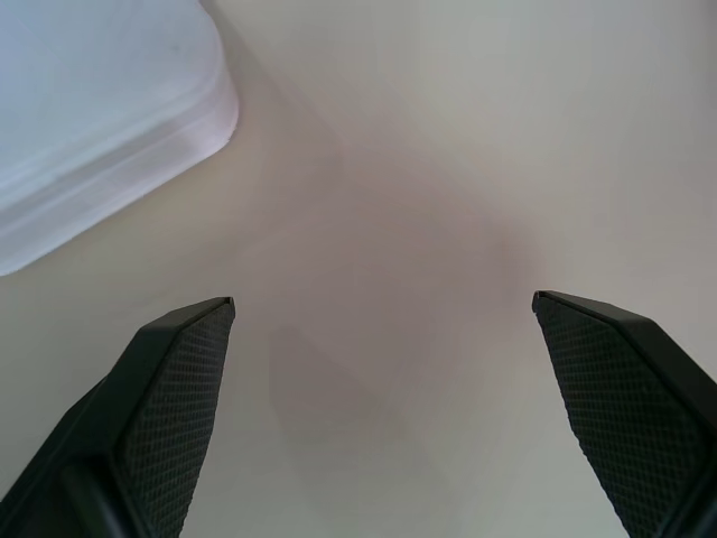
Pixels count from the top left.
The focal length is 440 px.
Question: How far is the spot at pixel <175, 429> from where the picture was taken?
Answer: Approximately 7 centimetres.

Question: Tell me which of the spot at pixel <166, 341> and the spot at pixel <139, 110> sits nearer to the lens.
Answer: The spot at pixel <166, 341>.

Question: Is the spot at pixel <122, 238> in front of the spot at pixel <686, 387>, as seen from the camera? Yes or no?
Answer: No.

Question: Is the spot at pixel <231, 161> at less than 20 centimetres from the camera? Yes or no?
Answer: Yes.

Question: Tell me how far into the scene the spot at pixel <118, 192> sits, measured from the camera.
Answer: Approximately 11 centimetres.

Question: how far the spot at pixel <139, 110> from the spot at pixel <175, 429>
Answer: Approximately 8 centimetres.

